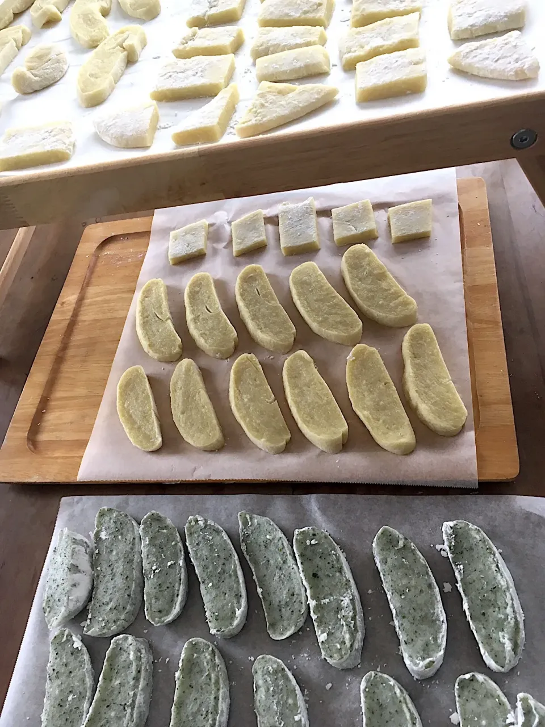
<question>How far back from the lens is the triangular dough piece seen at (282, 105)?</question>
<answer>about 60.4 cm</answer>
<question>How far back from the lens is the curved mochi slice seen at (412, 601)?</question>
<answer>about 55.3 cm</answer>
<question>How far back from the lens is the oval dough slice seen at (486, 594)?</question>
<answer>about 54.6 cm</answer>
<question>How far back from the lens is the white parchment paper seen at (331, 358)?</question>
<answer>about 67.3 cm</answer>
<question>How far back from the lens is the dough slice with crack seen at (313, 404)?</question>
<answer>about 63.7 cm</answer>
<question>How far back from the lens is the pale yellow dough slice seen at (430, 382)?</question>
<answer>about 62.8 cm</answer>
